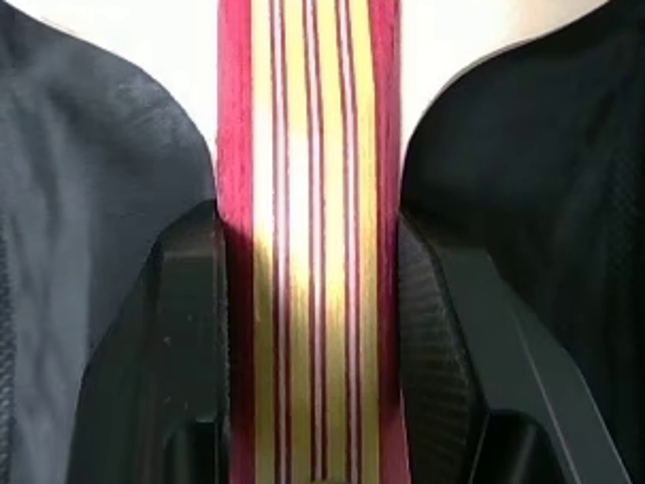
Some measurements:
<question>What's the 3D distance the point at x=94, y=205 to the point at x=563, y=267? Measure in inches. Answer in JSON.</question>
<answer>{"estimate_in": 3.2}</answer>
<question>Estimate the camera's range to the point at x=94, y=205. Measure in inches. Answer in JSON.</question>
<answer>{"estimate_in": 5.6}</answer>
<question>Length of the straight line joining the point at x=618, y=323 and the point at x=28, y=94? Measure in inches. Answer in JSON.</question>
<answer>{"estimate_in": 4.2}</answer>
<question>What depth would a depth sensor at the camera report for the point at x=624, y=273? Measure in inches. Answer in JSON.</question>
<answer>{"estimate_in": 5.6}</answer>
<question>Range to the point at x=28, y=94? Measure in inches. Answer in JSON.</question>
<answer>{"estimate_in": 5.6}</answer>
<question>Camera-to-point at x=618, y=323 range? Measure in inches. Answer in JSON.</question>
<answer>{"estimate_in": 5.6}</answer>
